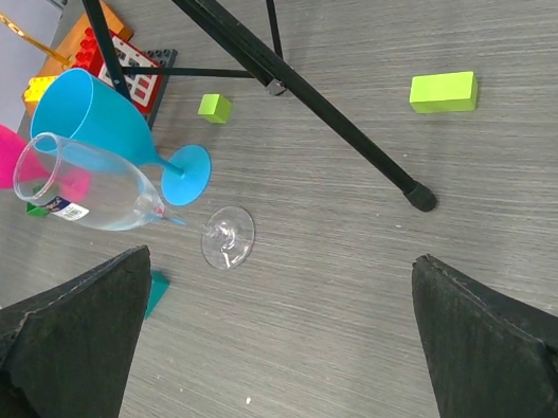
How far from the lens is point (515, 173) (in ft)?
1.15

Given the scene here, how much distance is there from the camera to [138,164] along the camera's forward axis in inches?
17.99

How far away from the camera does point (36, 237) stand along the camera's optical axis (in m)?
0.66

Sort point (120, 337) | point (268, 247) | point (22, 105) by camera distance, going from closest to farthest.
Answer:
point (120, 337) → point (268, 247) → point (22, 105)

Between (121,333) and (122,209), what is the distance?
225 millimetres

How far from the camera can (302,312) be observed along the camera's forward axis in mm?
413

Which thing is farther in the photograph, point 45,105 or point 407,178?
point 45,105

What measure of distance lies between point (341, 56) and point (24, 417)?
449 mm

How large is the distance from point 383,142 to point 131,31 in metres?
0.46

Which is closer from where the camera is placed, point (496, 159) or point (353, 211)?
point (496, 159)

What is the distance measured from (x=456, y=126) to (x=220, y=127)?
26.5 centimetres

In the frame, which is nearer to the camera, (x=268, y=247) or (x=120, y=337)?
(x=120, y=337)

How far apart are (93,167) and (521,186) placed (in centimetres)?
31.5

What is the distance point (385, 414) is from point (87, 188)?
0.28 m

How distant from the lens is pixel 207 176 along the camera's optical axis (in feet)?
1.70

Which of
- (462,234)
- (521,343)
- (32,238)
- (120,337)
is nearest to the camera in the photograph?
(521,343)

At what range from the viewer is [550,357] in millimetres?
71

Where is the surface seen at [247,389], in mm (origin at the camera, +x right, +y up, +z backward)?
(-29, -166, -420)

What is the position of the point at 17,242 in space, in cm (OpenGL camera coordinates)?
(-39.0, -5.1, -68.4)

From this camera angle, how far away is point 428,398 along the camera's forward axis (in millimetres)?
339

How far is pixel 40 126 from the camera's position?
0.43 m

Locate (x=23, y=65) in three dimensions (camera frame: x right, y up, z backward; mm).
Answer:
(-472, 266, -847)

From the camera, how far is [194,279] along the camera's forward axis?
19.23 inches
